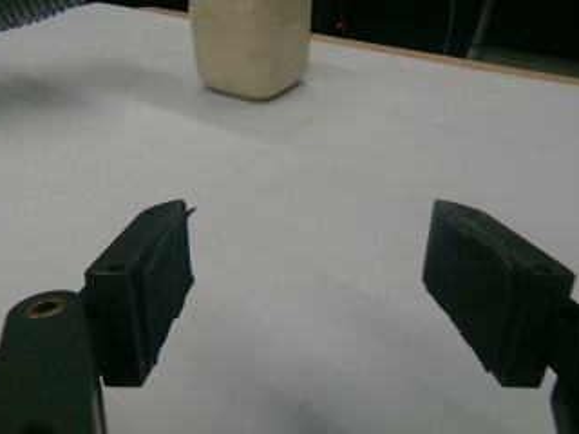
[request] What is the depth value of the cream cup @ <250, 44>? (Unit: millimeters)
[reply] Depth: 290 mm.
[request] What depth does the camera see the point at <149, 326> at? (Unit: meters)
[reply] Close to 0.073 m.
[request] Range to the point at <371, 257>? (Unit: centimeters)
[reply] Estimated at 18.8 cm.
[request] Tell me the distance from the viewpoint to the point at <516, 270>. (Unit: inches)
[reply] Its depth is about 2.9 in.
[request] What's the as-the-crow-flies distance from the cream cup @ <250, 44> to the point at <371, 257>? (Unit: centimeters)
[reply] Straight line: 19.2 cm.
